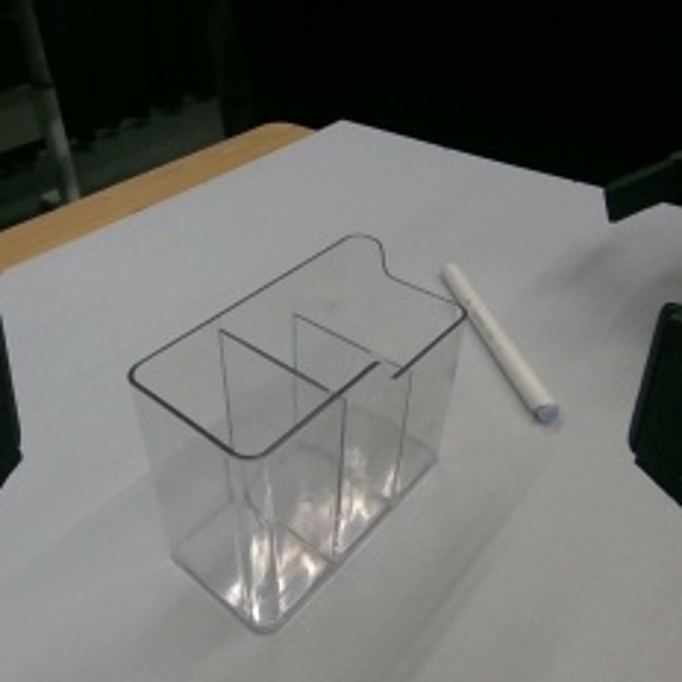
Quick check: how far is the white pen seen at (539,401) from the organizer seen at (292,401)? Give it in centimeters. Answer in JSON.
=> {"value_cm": 16.1}
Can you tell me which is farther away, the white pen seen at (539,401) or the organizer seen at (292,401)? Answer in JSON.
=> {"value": "white pen"}
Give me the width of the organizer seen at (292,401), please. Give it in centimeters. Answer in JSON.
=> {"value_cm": 14.7}
